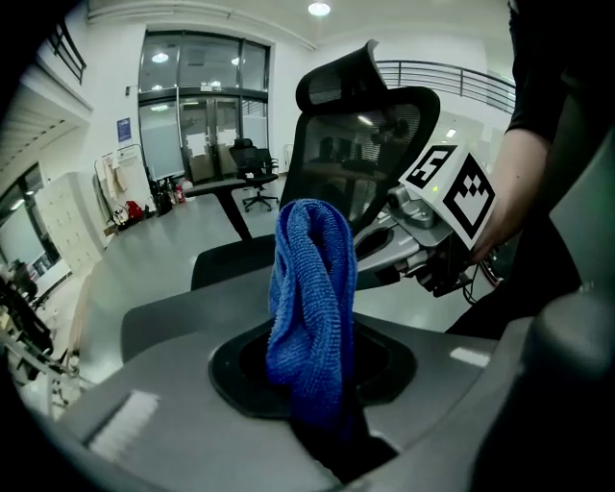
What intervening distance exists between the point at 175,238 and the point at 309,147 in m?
2.089

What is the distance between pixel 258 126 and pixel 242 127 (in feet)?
1.694

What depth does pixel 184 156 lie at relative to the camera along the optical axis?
2.439 metres

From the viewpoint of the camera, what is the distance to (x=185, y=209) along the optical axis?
2.246 metres

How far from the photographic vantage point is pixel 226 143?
3032 millimetres

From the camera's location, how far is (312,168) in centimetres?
44.7

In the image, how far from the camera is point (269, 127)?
356.8 centimetres

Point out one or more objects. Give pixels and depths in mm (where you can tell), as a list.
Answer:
- bunched roll (310, 287)
- chair armrest (244, 183): 499 mm

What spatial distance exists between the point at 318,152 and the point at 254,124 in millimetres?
4519

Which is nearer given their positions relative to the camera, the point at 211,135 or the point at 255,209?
the point at 255,209

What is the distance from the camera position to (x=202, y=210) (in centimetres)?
219.4

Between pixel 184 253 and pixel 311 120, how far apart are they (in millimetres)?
1745

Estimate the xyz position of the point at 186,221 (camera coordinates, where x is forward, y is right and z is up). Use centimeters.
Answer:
(188.0, -193.6, 31.8)

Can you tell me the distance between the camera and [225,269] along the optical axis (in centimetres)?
48.2

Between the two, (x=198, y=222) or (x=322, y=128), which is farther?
(x=198, y=222)

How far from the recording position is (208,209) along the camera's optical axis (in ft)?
7.297

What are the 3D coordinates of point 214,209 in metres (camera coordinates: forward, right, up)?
(2.218, -1.636, 0.548)

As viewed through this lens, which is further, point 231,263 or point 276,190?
point 276,190
